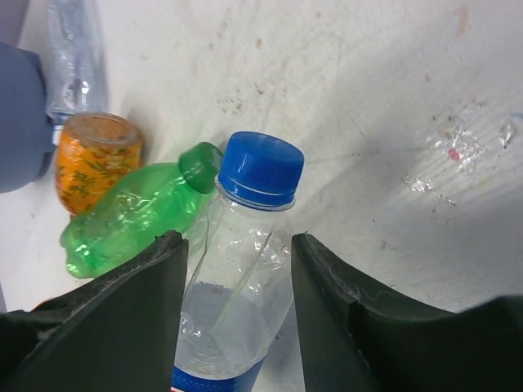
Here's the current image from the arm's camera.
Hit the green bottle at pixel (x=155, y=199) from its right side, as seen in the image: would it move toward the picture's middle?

No.

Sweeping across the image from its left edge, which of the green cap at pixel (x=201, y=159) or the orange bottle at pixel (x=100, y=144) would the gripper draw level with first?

The orange bottle.

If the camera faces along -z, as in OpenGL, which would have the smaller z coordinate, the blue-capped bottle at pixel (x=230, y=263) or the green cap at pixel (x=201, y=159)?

The green cap.

